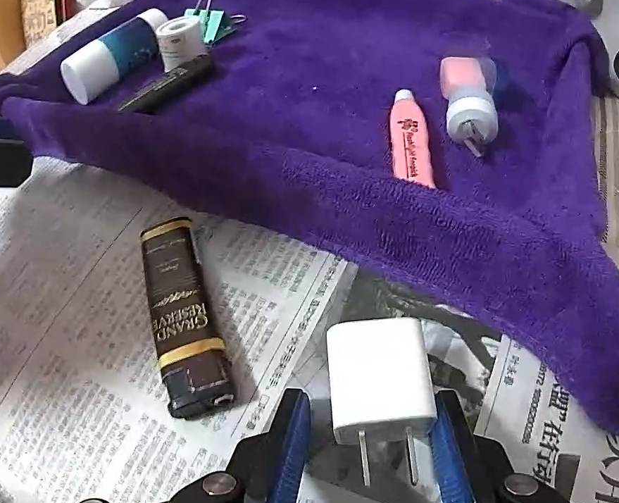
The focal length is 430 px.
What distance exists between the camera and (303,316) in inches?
5.75

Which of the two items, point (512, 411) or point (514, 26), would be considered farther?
point (514, 26)

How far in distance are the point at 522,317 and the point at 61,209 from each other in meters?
0.212

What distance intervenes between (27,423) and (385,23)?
0.302 meters

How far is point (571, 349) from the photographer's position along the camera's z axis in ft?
0.365

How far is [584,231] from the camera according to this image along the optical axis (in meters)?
0.106

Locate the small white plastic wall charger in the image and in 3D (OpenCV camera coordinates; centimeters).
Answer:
(380, 382), at (1.7, 3.3, 10.4)

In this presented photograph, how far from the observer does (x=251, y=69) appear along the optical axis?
246mm

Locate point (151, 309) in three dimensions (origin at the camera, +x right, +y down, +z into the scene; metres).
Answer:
(-0.055, 0.019, 0.143)

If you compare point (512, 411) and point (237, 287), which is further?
point (237, 287)

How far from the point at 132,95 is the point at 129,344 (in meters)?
0.173

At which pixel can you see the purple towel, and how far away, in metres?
[333,95], 0.219 metres

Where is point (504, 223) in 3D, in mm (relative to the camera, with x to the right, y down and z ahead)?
(55, -9, 114)

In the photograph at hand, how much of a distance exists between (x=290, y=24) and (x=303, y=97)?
108 millimetres

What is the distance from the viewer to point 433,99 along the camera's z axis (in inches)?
8.31

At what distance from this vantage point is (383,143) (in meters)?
0.190

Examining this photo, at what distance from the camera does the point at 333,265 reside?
0.515 ft

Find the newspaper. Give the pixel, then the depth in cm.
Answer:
(30, 349), 14.7 cm

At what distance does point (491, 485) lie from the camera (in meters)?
0.071

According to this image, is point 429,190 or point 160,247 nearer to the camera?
point 429,190
